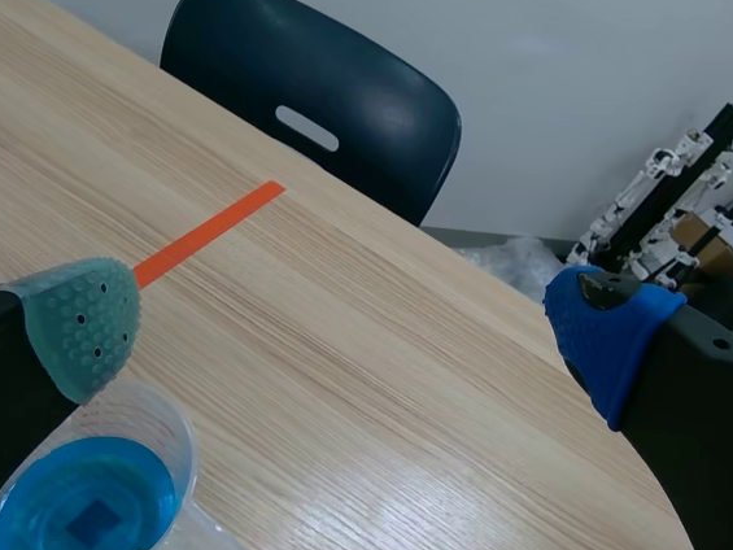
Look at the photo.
closer to viewer the spot at pixel (465,480) vs the spot at pixel (467,79) ... the spot at pixel (465,480)
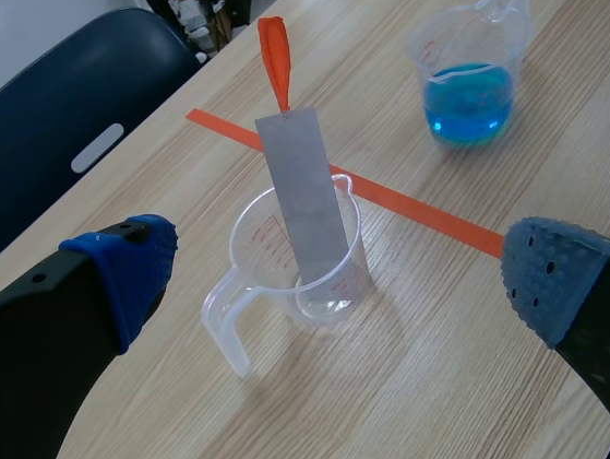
closer to viewer the spot at pixel (236,141) vs the spot at pixel (418,421) ... the spot at pixel (418,421)
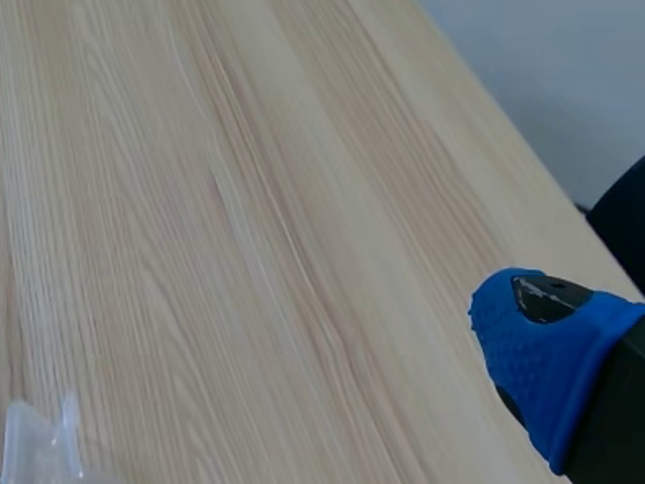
closer to viewer the spot at pixel (478,236) vs the spot at pixel (540,8) ... the spot at pixel (478,236)
